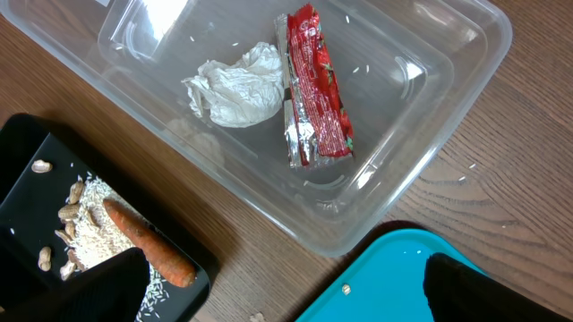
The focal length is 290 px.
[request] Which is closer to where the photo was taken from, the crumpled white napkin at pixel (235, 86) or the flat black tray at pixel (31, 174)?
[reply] The crumpled white napkin
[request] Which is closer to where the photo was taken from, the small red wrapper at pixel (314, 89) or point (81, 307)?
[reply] Point (81, 307)
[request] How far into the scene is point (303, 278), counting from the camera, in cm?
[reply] Approximately 30.1 cm
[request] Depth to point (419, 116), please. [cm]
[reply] Approximately 27.7 cm
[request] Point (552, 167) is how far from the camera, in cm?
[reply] Approximately 26.6 cm
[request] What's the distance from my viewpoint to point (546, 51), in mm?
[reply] Approximately 261 mm
